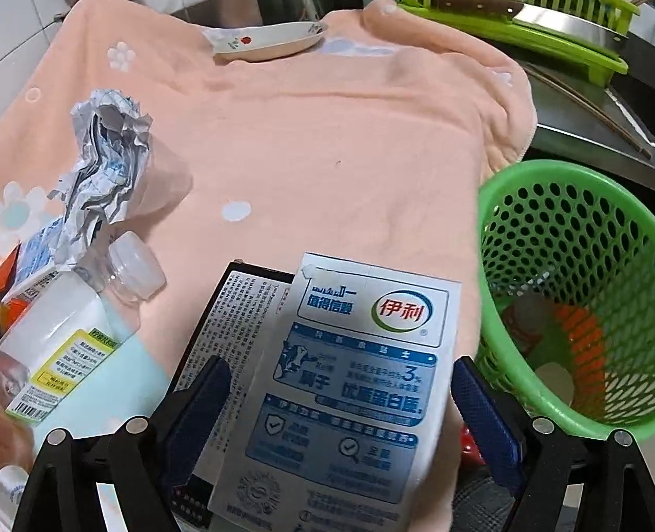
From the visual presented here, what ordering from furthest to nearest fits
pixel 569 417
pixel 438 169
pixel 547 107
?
pixel 547 107
pixel 438 169
pixel 569 417

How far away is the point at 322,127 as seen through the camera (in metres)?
0.244

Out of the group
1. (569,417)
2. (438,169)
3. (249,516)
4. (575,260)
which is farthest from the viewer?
(575,260)

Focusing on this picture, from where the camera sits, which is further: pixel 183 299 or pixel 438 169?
pixel 438 169

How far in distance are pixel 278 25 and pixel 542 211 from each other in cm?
51.6

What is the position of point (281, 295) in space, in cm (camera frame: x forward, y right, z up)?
(14.0, -2.0, -1.3)

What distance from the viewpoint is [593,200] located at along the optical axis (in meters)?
0.247

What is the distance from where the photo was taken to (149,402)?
14.0cm

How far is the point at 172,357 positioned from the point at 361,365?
0.364 feet

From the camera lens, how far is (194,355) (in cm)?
12.9

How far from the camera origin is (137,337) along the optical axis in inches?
6.39

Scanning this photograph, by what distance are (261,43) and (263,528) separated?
59.5 cm

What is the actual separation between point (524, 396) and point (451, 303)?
10.5cm

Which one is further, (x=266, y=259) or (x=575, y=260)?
(x=575, y=260)

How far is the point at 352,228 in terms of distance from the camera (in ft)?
0.600

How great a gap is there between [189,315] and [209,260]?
0.125 feet

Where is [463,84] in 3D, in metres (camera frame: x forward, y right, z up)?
(0.273, 0.142, 0.195)

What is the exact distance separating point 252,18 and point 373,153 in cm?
49.7

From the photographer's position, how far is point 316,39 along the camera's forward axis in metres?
0.385

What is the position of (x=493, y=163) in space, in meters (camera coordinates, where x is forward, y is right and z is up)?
(0.264, 0.159, 0.100)

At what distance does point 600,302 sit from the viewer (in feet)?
0.945

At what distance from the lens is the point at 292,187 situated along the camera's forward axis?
0.209 meters
